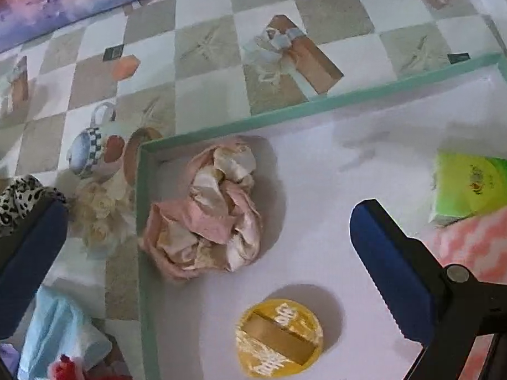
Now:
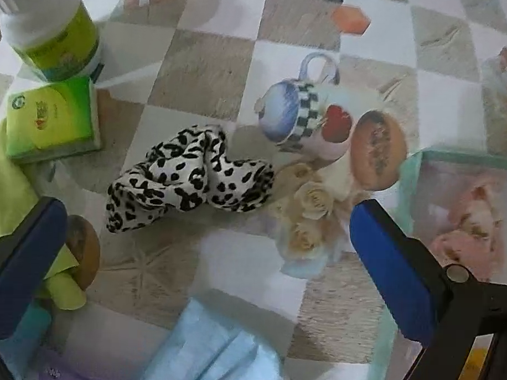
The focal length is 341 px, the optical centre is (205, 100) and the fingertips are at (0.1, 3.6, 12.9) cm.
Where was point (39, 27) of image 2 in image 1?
out of view
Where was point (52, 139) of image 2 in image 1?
out of view
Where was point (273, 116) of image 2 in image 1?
[76, 158]
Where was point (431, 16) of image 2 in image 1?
[193, 30]
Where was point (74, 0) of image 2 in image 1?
out of view
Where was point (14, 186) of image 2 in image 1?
out of view
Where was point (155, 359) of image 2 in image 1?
[29, 330]
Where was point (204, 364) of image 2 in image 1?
[45, 326]
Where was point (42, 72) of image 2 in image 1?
out of view
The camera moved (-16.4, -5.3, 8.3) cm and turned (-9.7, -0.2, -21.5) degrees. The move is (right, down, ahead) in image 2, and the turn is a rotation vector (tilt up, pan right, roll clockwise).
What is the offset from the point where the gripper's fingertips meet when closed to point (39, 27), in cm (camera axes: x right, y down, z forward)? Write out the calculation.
Match in image 1: out of view, so can't triangulate
Depth ~ 18.3 cm
Right of the camera ~ -9.9 cm
Down from the camera ~ -4.3 cm
From the fingertips = (right, down, depth) - fingertips = (-9.9, -4.3, 18.3) - (0.1, 3.6, 12.9) = (-10.0, -7.9, 5.4) cm
Between the fingers? no
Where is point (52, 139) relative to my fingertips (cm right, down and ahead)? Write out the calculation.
Match in image 1: out of view, so can't triangulate
Depth ~ 19.6 cm
Right of the camera ~ -9.5 cm
Down from the camera ~ 2.4 cm
From the fingertips = (right, down, depth) - fingertips = (-9.5, 2.4, 19.6) - (0.1, 3.6, 12.9) = (-9.6, -1.2, 6.7) cm
Between the fingers? no
